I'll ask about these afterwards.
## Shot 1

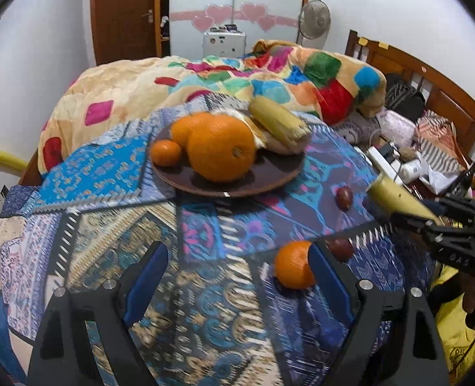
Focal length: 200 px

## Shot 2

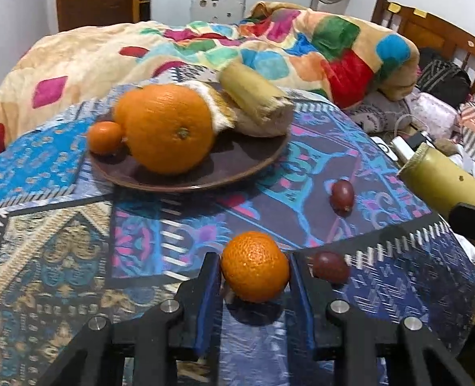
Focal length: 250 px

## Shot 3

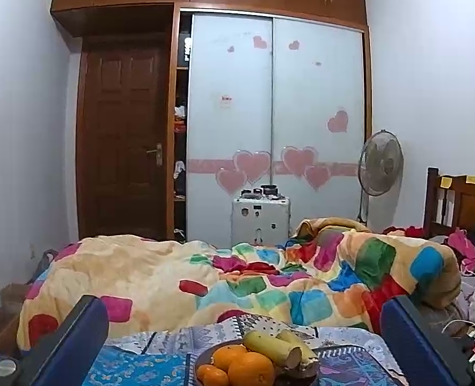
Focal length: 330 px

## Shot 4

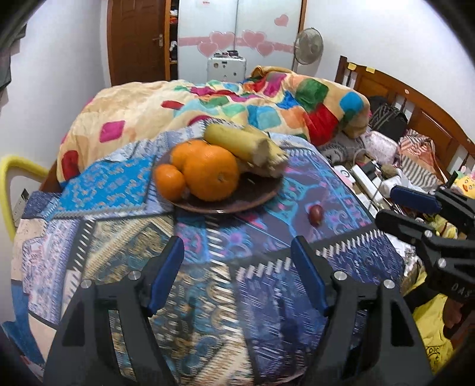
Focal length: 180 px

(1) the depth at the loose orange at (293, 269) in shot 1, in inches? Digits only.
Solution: 4.8
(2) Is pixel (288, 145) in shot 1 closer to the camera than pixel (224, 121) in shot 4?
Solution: Yes.
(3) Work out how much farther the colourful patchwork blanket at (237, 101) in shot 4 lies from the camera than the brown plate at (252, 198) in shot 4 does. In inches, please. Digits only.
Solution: 16.1
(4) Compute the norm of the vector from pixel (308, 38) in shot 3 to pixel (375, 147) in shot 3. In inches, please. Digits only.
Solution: 41.1
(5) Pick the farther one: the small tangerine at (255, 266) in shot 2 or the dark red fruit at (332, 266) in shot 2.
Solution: dark red fruit
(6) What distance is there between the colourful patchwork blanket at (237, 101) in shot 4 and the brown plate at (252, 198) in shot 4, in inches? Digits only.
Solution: 21.2
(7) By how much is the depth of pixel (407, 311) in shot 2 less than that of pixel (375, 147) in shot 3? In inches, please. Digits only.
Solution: 71.6
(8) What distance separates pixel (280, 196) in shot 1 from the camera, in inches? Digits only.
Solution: 8.1
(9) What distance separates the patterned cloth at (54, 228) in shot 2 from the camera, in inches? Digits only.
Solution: 6.2
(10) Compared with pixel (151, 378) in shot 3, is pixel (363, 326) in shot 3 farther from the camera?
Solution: Yes.
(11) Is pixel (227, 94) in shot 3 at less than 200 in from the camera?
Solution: Yes.
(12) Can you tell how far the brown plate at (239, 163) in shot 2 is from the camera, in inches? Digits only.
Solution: 7.9
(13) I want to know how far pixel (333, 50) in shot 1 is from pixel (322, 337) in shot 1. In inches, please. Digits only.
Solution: 80.4
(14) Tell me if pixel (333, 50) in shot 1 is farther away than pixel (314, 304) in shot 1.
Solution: Yes.
